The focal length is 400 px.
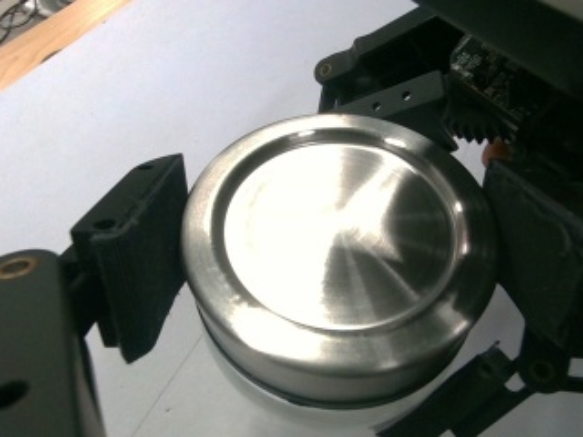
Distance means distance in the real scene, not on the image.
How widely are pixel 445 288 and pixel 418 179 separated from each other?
27 millimetres

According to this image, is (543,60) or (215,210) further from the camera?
(215,210)

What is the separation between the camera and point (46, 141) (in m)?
0.33

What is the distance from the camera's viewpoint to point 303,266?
0.278 ft

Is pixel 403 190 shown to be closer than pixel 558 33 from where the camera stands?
No

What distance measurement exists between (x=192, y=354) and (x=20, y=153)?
0.736 ft

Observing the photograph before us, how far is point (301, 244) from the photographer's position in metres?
0.09

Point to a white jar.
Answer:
(288, 410)

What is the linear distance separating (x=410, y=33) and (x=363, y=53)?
0.053 ft

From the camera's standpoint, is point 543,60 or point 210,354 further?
point 210,354

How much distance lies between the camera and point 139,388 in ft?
0.71

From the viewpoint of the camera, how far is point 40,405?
50 millimetres

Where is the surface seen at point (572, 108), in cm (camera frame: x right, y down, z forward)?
(6.7, -2.6, 9.1)

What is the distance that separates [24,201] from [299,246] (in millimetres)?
285

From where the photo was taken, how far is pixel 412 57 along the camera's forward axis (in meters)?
0.13

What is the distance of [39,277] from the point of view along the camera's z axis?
0.07m

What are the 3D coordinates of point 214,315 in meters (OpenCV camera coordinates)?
(-0.015, 0.020, 0.080)

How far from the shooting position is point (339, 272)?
3.29 inches
